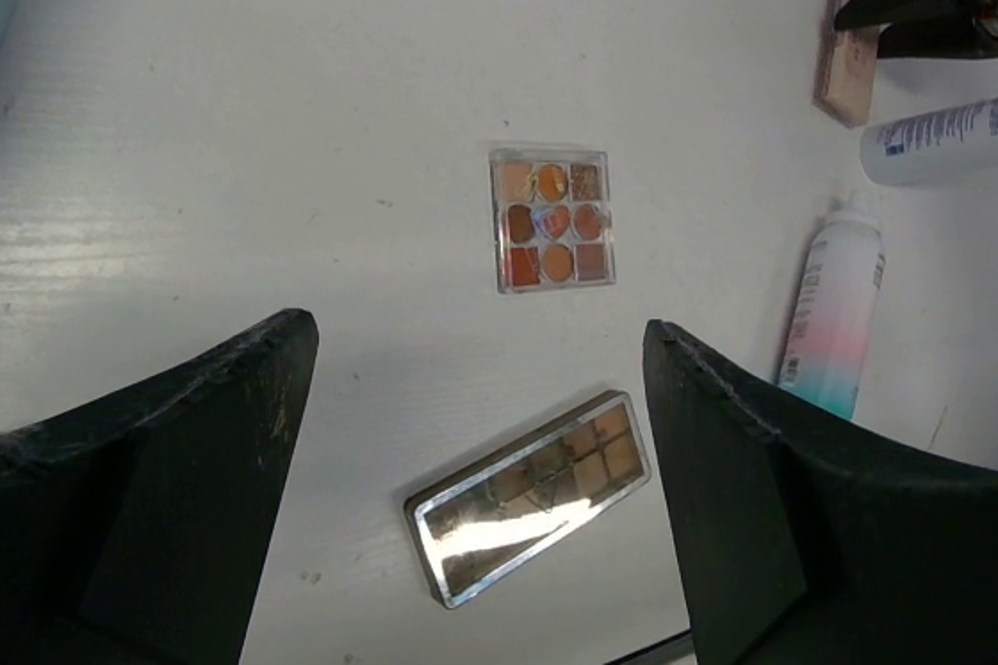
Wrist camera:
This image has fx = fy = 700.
**Question:** Starting at the middle of the photo, does the path to the white bottle located at (826, 353) head away from or towards the left border?
**Answer:** Away from.

**Question:** A person stands in front of the camera, facing it. Which of their hands, right or left, is farther from the white bottle located at (826, 353)?
**Answer:** Right.

**Question:** If the items were listed from top to bottom as they appear in the image, would the white bottle located at (826, 353) come before the multicolour palette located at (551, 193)?
**Answer:** No.

